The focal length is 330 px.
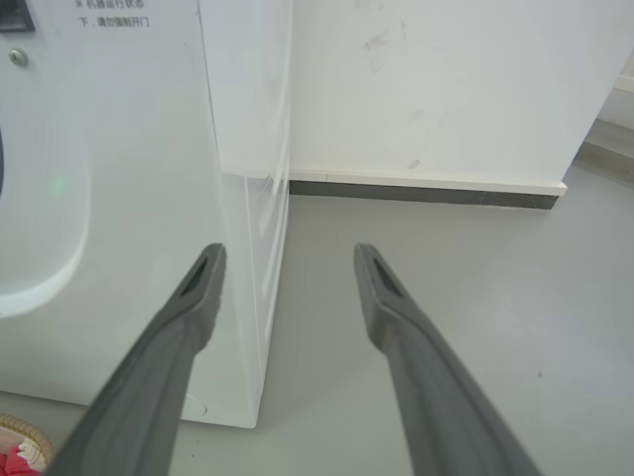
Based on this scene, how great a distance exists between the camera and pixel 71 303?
250 mm

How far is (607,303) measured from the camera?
2.201ft

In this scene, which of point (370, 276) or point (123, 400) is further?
point (370, 276)

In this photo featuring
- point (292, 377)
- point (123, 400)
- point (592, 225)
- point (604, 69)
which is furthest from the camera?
point (592, 225)

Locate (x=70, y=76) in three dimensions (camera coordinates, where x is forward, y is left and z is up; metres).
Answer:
(0.136, 0.113, 0.075)

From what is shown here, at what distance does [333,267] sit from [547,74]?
0.582 metres

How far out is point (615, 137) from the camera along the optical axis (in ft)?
3.820

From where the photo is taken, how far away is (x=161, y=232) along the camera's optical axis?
7.76 inches

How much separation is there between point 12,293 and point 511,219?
0.971 meters

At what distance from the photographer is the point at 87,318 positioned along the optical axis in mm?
263

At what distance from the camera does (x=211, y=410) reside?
0.388 m

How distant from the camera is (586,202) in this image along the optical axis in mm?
933

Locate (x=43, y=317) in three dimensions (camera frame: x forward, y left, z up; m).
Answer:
(0.265, 0.244, -0.071)

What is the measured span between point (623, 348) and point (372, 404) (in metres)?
0.466

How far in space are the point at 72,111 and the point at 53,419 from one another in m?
0.475

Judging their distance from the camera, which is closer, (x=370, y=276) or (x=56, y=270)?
(x=370, y=276)

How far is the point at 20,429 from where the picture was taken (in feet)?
0.920

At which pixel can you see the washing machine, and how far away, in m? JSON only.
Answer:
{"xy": [128, 165], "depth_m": 0.165}
